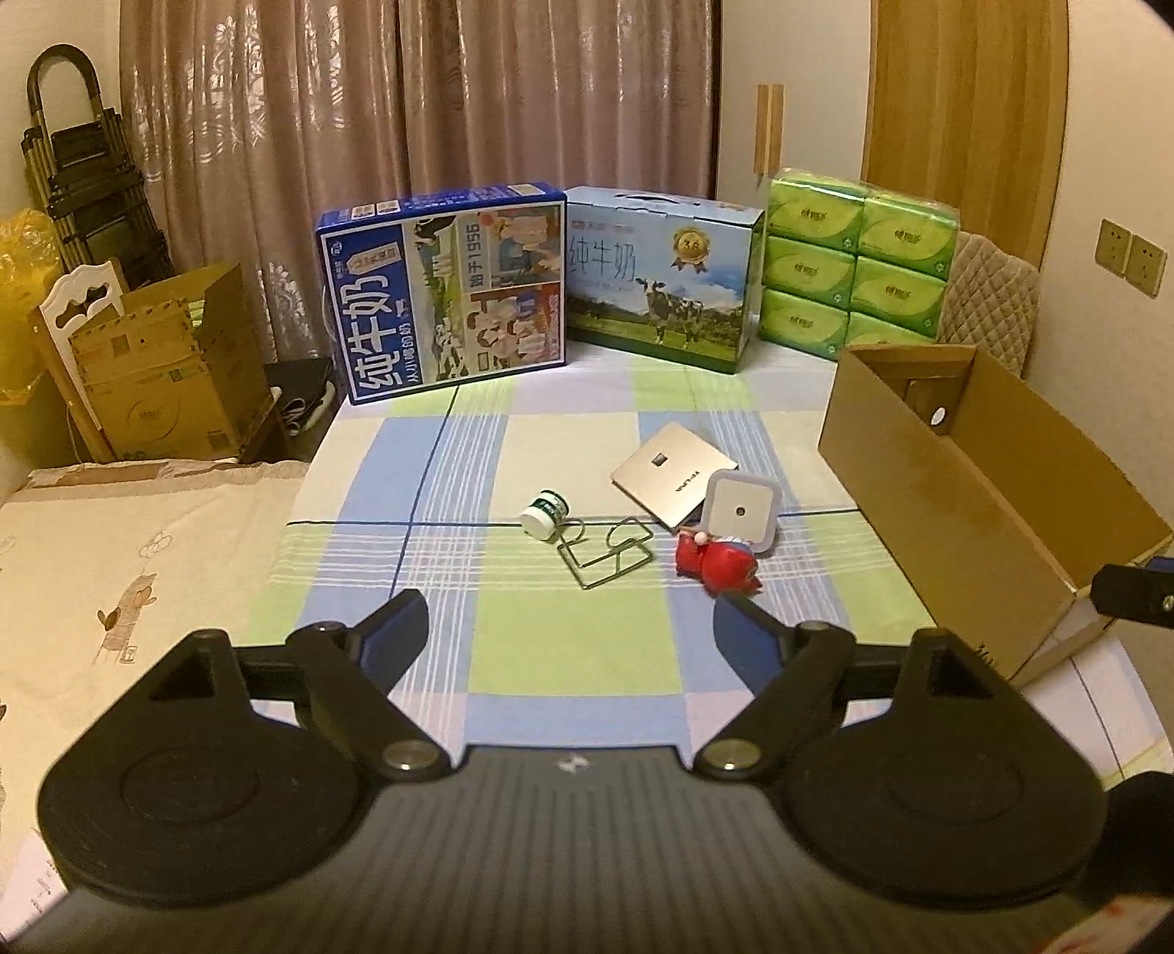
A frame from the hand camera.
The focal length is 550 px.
> Which is safer from a crop that removes the top part of the photo, the green tissue pack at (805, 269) or the red toy?
the red toy
> Which half of the photo would a careless crop have to discard to lose the green tissue pack, right or left?
right
> A gripper starting at the camera moves straight at a fixed speed. Which of the green tissue pack or the red toy takes less time to reach?
the red toy
> Relative to the brown carton at (1000, 511), is steering to the right a move away from or toward it?
toward
> Measuring in pixels up from the bottom edge of the photo, is the red toy at a lesser height than the green tissue pack?
yes
